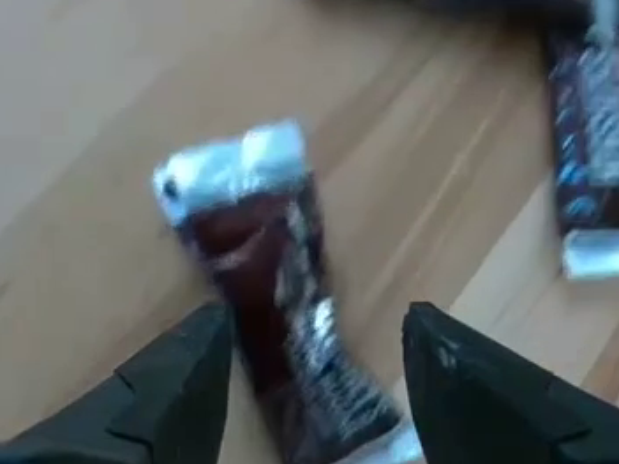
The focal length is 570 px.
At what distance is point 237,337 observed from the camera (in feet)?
0.379

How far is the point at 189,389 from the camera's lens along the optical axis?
70 millimetres

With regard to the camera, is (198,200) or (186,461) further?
(198,200)

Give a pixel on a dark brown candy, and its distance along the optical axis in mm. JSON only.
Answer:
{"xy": [270, 302], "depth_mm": 114}

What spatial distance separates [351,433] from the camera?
0.120 m

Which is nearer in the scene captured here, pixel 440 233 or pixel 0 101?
pixel 0 101

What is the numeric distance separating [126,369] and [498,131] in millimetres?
116

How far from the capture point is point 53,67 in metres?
0.114

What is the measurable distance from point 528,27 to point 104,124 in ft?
0.371

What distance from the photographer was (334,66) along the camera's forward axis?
136 millimetres

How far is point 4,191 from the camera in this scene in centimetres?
11.0

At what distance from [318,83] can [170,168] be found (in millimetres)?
42

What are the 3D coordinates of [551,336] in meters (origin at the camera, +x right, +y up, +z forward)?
(0.064, -0.028, 0.155)

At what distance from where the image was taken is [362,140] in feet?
0.453

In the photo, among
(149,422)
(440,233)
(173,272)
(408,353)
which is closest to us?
(149,422)

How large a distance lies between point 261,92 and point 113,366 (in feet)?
0.223

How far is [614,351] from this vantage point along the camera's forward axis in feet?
0.533

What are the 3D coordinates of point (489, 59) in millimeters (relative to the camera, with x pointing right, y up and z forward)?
(47, 45, 152)
